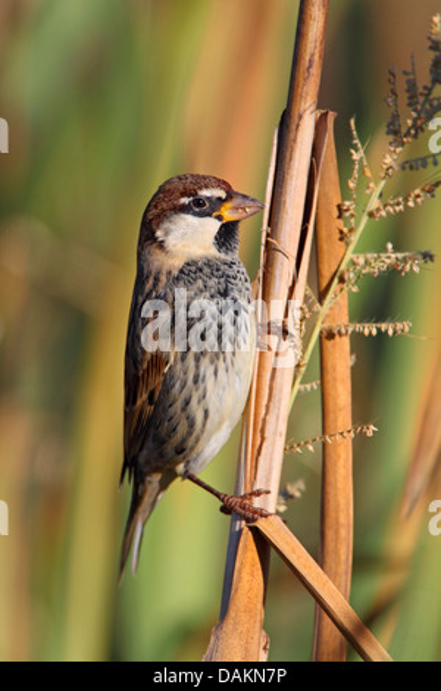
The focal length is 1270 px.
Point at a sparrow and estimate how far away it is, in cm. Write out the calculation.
Location: (185, 343)
Endpoints: (133, 569), (206, 175)
Size in pixels = √((206 − 133)² + (569 − 175)²) = 401 px
Physical size ≈ 14.3 cm
Distance from the camera = focal length × physical size ÷ size in pixels = 1270 × 14.3 ÷ 401 = 45.3 cm
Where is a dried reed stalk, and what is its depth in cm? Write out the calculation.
Location: (331, 409)
Endpoints: (331, 113), (335, 656)
Size in pixels = √((335 − 331)² + (656 − 113)²) = 543 px
Physical size ≈ 16.4 cm
Distance from the camera = focal length × physical size ÷ size in pixels = 1270 × 16.4 ÷ 543 = 38.4 cm
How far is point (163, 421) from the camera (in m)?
0.478
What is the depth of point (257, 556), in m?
0.380
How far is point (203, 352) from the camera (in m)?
0.453
